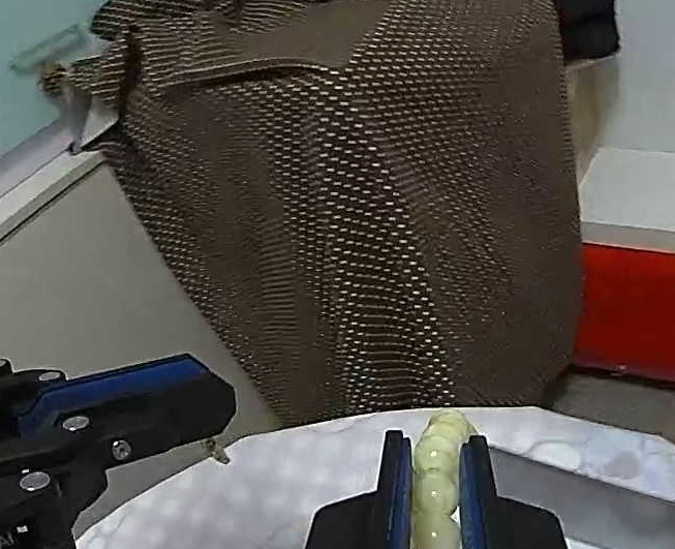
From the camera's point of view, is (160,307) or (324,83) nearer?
(324,83)

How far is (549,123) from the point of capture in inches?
35.08

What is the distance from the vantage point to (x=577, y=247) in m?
1.037

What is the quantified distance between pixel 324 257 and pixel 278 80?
8.24 inches

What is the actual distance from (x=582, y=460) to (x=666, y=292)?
79.0 centimetres

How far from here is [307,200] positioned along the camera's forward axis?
28.11 inches

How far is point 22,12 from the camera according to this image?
82.0 centimetres

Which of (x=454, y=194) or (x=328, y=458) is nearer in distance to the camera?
(x=328, y=458)

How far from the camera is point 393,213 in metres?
0.676

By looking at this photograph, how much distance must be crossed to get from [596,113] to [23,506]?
1.351 metres

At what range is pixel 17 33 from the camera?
32.37 inches

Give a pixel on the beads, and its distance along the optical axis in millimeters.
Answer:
[438, 522], 114 millimeters

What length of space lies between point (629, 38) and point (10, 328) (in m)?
1.202

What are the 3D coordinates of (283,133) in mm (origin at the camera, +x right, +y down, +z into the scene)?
(-61, -154, 692)

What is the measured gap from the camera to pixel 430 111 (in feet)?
2.300

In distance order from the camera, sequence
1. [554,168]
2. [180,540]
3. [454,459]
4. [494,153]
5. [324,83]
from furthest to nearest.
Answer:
[554,168]
[494,153]
[324,83]
[180,540]
[454,459]

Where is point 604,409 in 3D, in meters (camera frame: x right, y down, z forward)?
(0.534, 0.275, 1.189)

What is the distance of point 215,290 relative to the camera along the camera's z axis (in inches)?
40.76
